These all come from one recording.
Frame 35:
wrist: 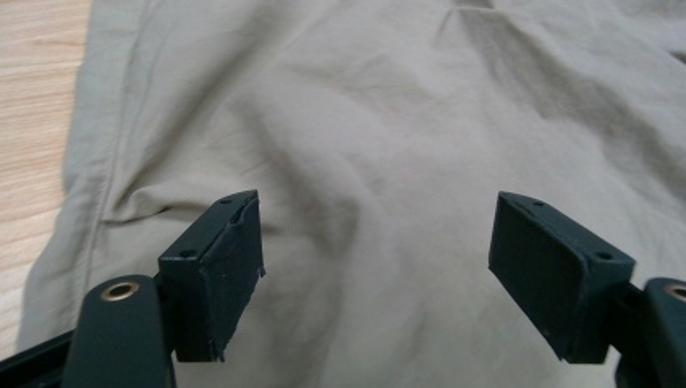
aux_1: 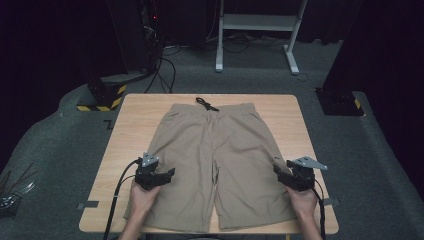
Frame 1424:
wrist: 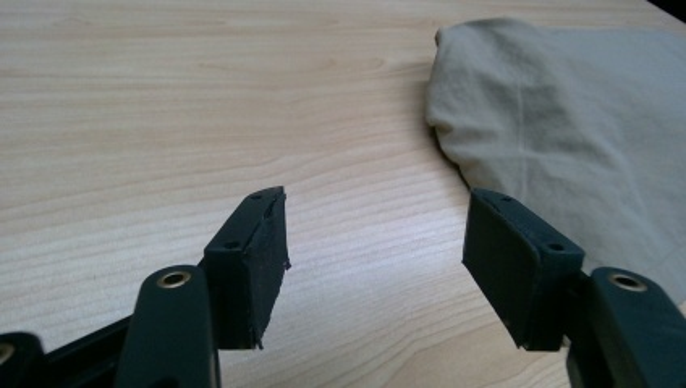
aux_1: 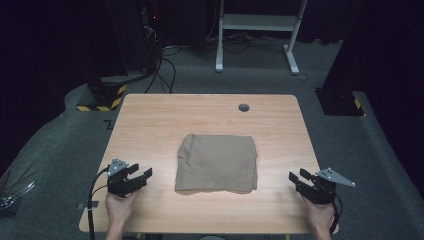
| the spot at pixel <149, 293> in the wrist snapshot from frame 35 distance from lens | 2.4 inches |
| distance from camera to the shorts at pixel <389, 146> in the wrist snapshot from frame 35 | 6.0 inches |
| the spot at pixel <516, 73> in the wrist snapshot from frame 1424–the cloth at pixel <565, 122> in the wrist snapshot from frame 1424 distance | 1.7 inches |
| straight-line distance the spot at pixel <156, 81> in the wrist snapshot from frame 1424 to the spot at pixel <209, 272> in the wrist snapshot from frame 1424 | 7.8 inches |
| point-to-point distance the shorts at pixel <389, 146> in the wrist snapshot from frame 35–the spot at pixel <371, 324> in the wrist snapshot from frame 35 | 3.0 inches |
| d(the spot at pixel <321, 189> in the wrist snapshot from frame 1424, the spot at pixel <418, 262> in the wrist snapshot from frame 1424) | 2.5 inches |
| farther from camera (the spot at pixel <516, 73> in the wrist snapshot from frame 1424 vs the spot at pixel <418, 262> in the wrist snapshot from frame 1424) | the spot at pixel <516, 73> in the wrist snapshot from frame 1424 |
